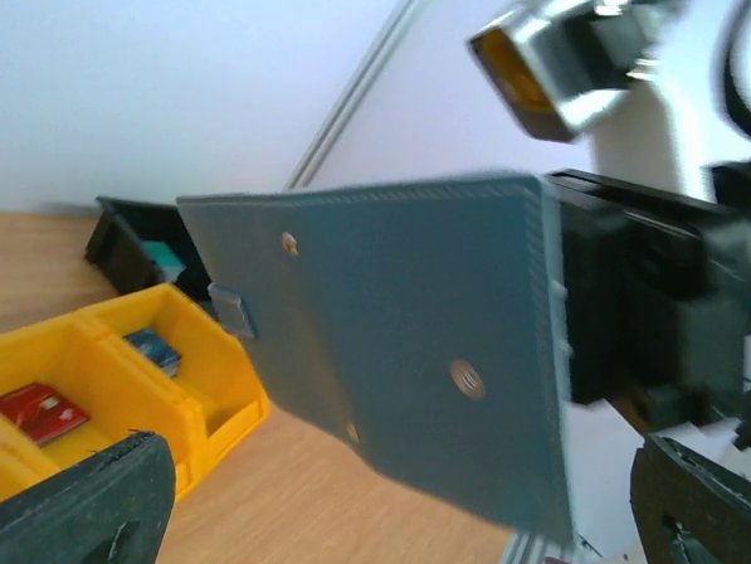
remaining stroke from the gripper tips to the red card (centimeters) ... 24.3
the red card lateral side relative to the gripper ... left
